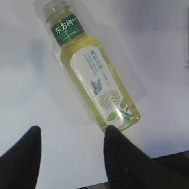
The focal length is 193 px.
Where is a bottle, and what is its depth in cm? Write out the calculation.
Position in the image: (94, 75)
Edge pixels: (69, 75), (106, 54)
Span in pixels = √((106 − 69)² + (75 − 54)²) = 43 px
Actual span ≈ 5.6 cm
Distance from the camera = focal length × actual span / span in pixels = 193 × 5.6 / 43 = 25.1 cm
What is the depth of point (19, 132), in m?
0.325
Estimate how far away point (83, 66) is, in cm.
25.4
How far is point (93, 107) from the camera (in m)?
0.269
